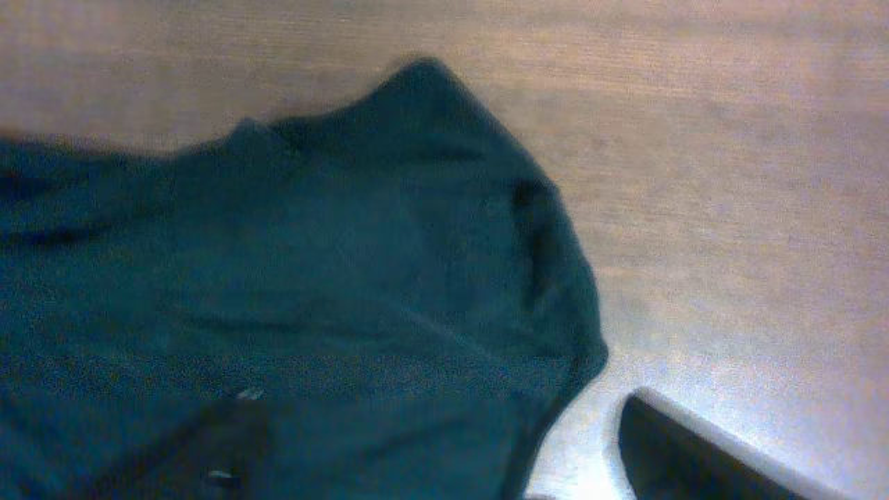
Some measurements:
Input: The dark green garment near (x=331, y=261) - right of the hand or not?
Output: No
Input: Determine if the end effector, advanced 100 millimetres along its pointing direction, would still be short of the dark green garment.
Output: Yes
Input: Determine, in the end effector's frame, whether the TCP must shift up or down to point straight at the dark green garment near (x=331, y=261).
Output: Down
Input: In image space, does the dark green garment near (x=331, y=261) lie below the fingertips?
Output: No
